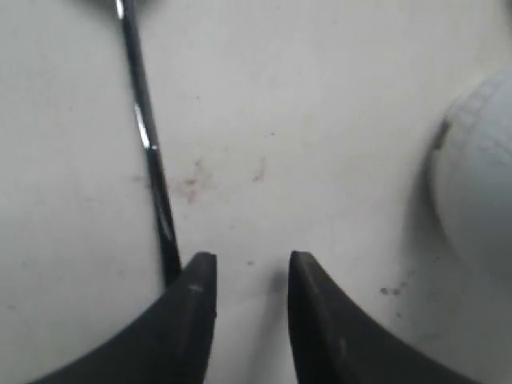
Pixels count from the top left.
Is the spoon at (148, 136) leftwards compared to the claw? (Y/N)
Y
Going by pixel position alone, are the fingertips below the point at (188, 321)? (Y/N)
N
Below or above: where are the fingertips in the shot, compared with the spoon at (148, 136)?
below
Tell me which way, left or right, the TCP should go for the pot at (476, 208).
right
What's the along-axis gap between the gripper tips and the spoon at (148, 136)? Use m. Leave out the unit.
0.007
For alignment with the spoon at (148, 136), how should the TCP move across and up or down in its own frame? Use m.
left by 0.029 and up by 0.043
